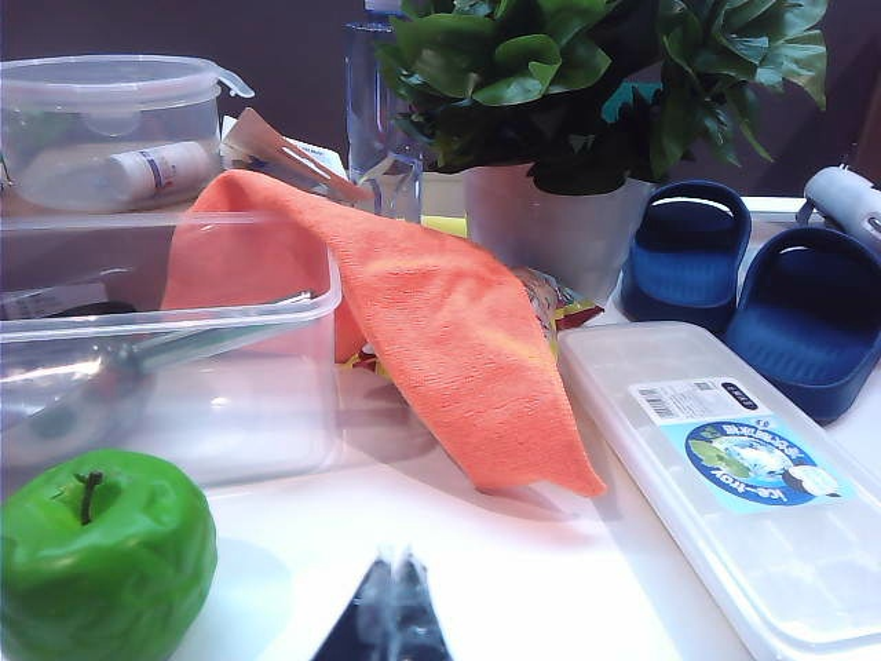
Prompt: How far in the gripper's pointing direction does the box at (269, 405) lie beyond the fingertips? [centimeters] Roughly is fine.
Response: ~18 centimeters

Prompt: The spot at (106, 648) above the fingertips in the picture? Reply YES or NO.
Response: NO

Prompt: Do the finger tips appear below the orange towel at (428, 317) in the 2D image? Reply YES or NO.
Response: YES

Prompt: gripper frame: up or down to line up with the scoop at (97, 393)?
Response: down

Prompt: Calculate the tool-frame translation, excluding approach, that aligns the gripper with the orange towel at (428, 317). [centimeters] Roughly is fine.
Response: left: 1 centimeter, down: 9 centimeters

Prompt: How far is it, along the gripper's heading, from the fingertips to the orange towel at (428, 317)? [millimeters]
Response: ~227 millimeters

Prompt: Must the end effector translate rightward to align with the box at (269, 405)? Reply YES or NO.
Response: NO

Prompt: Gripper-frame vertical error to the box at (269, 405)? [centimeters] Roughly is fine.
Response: down: 12 centimeters

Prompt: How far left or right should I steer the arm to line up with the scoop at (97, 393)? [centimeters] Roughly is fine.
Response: left: 16 centimeters

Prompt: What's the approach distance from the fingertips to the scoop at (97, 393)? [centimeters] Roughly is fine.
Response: ~17 centimeters

